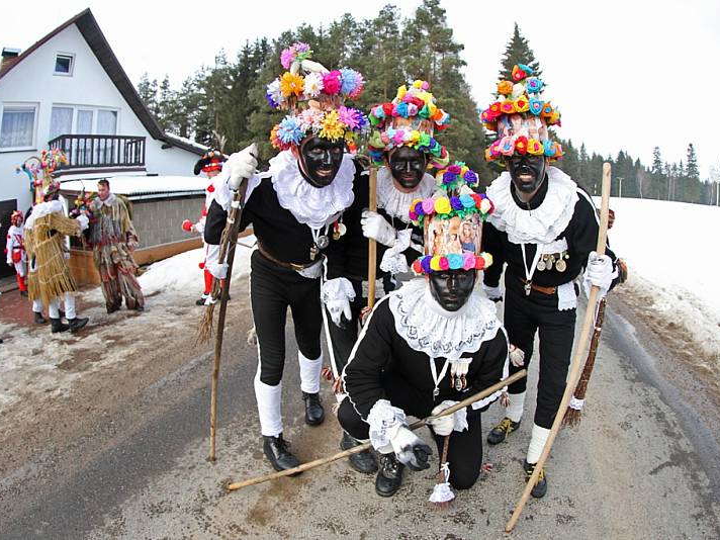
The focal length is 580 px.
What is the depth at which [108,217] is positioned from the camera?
25.9 ft

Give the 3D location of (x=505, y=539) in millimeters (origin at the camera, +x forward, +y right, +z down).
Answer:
(3332, 836, 1552)

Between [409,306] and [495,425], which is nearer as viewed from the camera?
[409,306]

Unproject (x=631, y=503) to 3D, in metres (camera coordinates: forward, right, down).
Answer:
(3.62, 1.70, 1.46)

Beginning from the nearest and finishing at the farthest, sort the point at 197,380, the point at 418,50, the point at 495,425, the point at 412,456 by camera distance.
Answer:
the point at 412,456 < the point at 495,425 < the point at 197,380 < the point at 418,50

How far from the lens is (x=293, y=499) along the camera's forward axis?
3.71 m

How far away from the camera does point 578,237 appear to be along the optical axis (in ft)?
11.9

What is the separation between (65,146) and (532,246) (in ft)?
46.6

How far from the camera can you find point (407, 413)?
3602 mm

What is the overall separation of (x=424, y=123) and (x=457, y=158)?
20.3 m

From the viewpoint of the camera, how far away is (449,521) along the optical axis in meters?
3.51

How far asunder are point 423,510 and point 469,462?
436 millimetres

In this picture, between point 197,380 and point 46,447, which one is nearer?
point 46,447

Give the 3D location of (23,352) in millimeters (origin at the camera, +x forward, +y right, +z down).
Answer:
(6379, -3706, 908)

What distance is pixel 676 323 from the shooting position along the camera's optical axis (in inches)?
294

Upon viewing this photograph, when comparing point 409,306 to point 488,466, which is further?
point 488,466

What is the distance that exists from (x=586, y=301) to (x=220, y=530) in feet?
20.2

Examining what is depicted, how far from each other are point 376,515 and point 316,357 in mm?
1340

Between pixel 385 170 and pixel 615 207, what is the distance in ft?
78.4

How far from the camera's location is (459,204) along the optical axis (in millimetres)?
3152

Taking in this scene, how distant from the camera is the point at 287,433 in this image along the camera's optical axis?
4543mm

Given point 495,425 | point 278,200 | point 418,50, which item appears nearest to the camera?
point 278,200

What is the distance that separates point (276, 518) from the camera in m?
3.52
